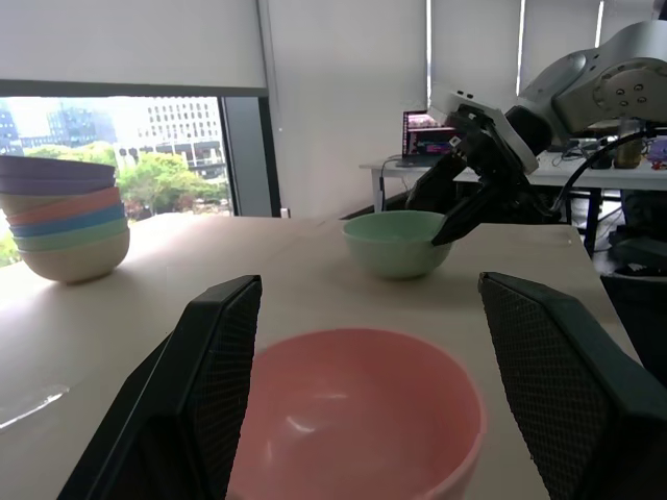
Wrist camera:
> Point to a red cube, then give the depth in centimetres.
Not in view.
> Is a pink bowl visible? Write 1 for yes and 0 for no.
1
